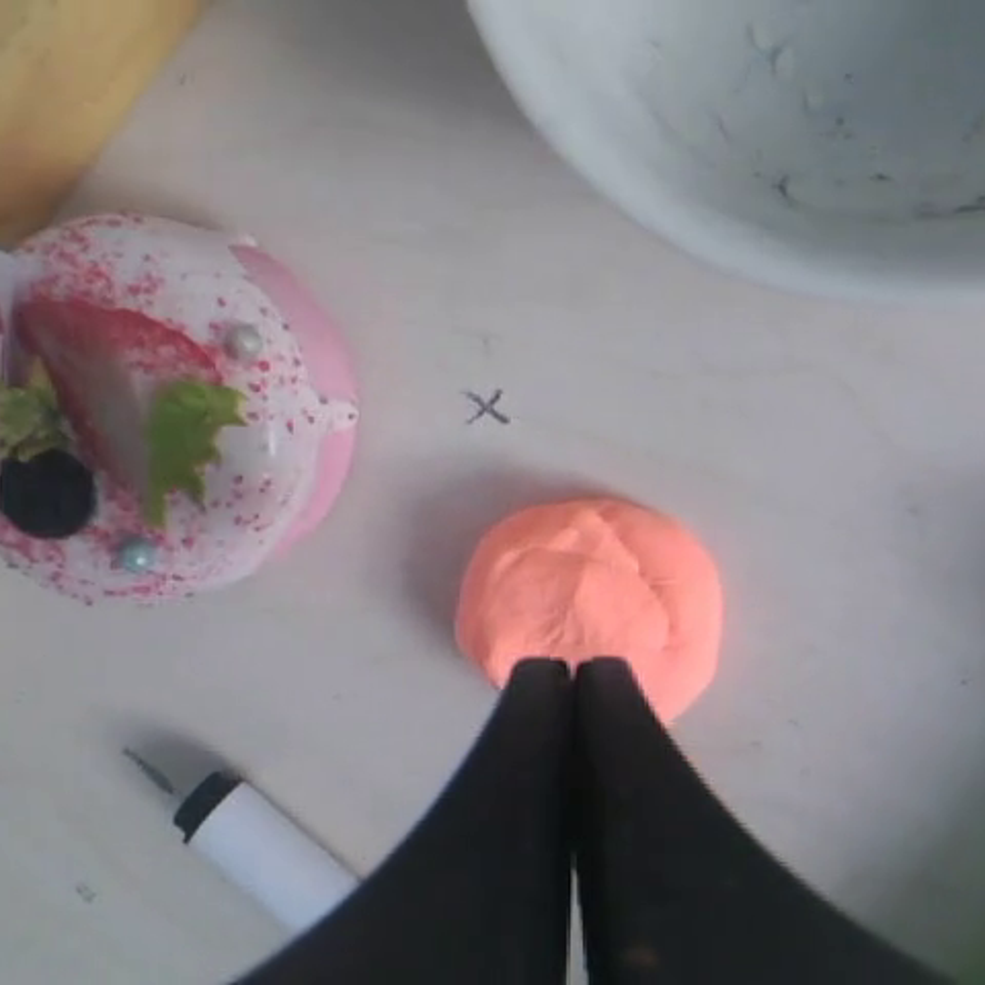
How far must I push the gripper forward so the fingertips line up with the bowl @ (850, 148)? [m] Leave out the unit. 0.075
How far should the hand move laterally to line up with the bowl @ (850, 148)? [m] 0.047 to the right
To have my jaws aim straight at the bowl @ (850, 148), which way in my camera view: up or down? up
